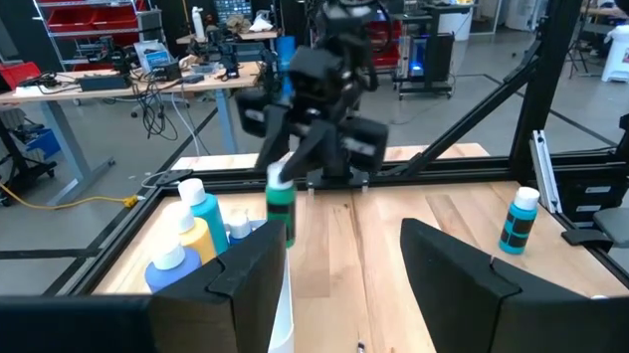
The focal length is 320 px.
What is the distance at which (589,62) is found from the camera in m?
4.502

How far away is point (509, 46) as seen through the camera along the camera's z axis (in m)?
5.041

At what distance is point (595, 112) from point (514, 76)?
139.95 inches

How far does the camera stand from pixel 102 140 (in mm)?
3294

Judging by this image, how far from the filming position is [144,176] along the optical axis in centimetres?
259.9

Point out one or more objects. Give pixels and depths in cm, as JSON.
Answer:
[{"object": "green paint bottle", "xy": [281, 204], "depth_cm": 33.8}]

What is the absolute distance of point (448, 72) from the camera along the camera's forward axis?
12.517ft

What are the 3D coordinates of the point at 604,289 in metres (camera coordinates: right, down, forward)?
(0.375, 0.147, 0.409)

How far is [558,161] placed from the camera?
26.00 inches

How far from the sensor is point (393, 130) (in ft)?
10.017

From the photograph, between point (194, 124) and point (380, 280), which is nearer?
point (380, 280)

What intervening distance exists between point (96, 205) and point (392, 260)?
243.4 centimetres

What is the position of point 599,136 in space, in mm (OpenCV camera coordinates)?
(2402, -336, 2673)

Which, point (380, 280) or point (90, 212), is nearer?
point (380, 280)

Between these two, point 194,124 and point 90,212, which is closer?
point 90,212

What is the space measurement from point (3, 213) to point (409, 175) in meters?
2.838

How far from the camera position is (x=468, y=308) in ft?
0.222

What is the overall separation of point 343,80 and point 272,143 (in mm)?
108
